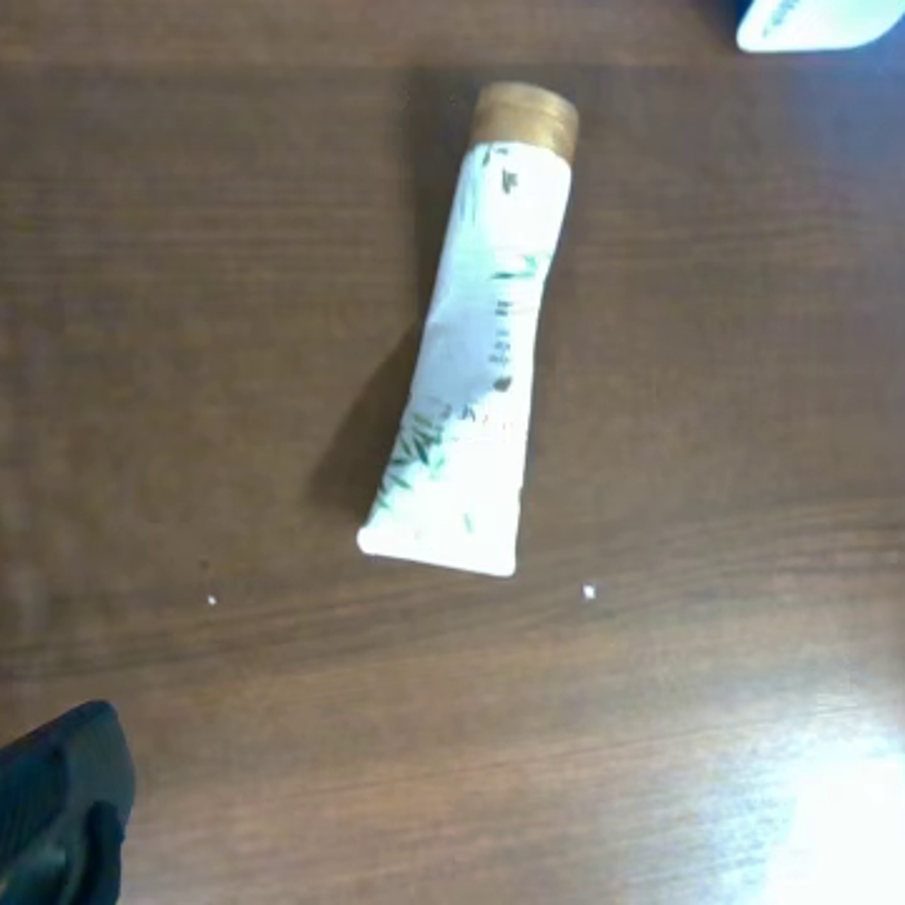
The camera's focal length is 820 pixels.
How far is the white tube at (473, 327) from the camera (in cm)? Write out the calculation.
True size ≈ 21.0 cm
Edges: (434, 563), (514, 85)
Apparent size = √((514 − 434)² + (563 − 85)²) = 485 px
Depth = focal length × true size ÷ apparent size = 820 × 21.0 ÷ 485 = 35.5 cm
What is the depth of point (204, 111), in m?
0.369
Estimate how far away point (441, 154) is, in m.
0.391
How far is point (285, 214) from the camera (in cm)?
37.5
